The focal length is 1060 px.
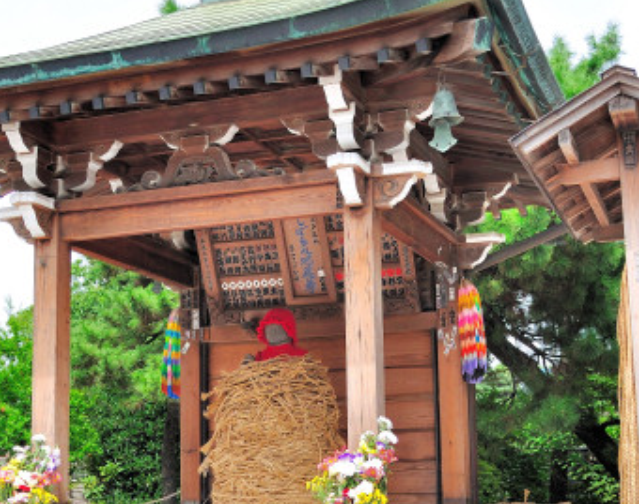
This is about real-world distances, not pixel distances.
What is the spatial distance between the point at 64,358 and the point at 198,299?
7.48ft

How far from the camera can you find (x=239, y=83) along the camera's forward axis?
7.20 metres

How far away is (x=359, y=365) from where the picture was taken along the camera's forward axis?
7013 millimetres

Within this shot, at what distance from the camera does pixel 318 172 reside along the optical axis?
751 centimetres

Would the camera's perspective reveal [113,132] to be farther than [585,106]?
Yes

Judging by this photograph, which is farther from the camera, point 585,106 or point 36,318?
point 36,318

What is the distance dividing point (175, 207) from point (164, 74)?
104cm

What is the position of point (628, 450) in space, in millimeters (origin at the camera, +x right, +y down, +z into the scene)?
(1516, 970, 5117)

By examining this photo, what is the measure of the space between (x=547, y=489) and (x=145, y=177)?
9820mm

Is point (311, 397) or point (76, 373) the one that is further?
point (76, 373)

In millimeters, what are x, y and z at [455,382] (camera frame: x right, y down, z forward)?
(1172, 1122, 9047)

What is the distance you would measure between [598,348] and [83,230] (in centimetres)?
693

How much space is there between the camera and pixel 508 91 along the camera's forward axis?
7521 millimetres

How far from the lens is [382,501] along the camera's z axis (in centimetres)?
665

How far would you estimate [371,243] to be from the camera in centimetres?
719

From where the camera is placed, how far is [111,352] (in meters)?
14.8

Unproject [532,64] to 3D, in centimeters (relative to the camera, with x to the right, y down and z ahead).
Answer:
(148, -130, 742)

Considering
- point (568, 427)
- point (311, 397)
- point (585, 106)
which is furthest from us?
point (568, 427)

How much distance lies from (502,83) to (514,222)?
5.34 metres

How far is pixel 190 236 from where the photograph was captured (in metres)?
10.3

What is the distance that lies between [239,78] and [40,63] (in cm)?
138

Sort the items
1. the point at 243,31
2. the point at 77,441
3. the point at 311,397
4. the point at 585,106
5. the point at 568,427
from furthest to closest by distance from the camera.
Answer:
the point at 77,441 → the point at 568,427 → the point at 311,397 → the point at 243,31 → the point at 585,106

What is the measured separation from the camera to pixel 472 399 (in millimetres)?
9607
